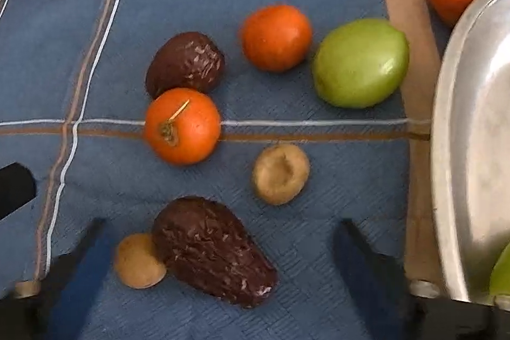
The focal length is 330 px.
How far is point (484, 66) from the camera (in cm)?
12.4
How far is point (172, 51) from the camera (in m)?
0.16
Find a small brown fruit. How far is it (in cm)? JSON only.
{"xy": [280, 171], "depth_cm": 13.2}
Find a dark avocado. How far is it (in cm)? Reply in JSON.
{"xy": [205, 247], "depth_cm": 12.1}
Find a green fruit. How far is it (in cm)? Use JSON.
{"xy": [361, 61], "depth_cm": 12.7}
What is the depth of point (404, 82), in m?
0.15
